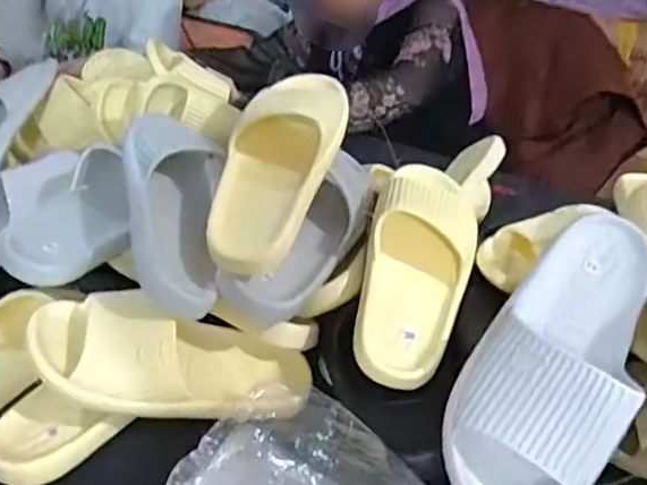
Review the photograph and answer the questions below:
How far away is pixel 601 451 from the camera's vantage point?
47.5 cm

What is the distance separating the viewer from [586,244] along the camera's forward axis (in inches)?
22.28

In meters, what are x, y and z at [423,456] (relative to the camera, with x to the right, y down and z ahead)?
(0.079, 0.170, 0.517)

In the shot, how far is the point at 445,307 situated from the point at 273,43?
95.0 cm

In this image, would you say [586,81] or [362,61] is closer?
[362,61]

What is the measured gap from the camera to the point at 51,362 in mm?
532

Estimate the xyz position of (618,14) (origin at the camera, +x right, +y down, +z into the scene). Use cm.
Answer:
(102.6, -79.7, 230.7)

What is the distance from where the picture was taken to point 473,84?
4.317 ft

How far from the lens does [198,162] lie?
0.724 m

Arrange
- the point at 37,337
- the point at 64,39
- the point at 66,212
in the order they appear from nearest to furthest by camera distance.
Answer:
the point at 37,337 < the point at 66,212 < the point at 64,39

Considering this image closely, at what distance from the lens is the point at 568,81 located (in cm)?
153.8

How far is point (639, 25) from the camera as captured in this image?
2292mm

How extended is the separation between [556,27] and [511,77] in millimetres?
145

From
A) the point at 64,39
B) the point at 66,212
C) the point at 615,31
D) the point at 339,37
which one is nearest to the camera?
the point at 66,212

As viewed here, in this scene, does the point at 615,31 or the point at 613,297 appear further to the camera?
the point at 615,31

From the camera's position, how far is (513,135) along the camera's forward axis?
5.301ft

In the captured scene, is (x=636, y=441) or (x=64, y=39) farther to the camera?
(x=64, y=39)

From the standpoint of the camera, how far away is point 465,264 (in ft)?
2.019

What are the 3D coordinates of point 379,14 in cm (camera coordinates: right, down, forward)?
(10.7, -44.1, 125.3)

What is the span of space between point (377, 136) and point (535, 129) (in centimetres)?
64.3

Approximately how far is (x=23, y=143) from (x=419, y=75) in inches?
24.83

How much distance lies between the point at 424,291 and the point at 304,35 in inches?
34.24

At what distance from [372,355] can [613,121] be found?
1134mm
